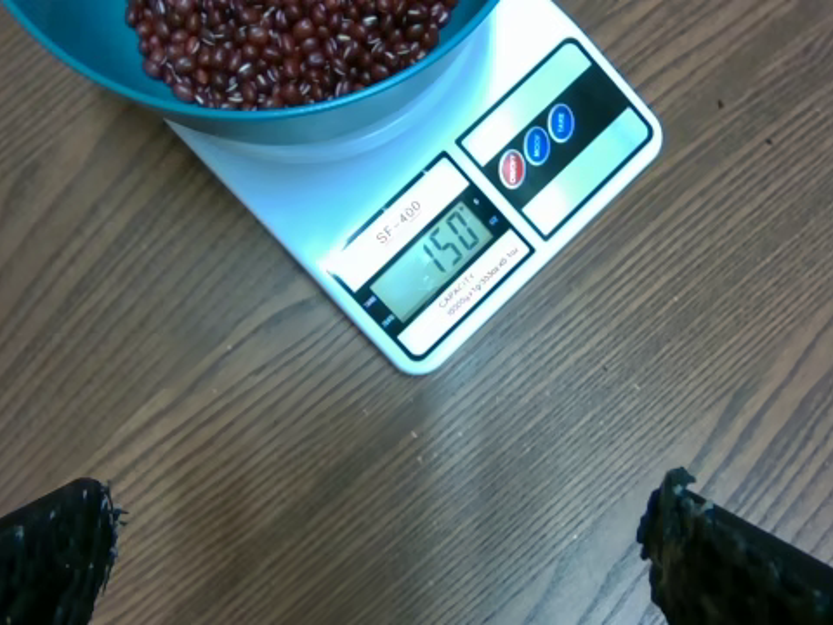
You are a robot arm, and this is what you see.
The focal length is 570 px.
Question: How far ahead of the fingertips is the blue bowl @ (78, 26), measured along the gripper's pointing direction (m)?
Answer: 0.131 m

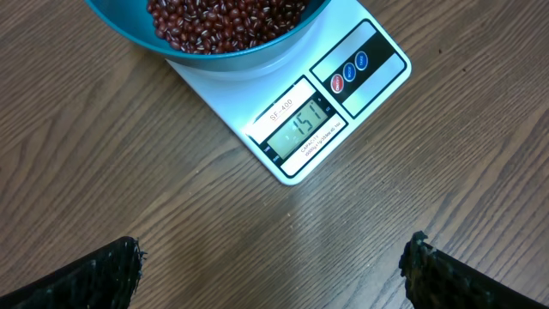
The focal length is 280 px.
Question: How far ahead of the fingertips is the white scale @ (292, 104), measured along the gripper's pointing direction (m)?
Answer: 0.152 m

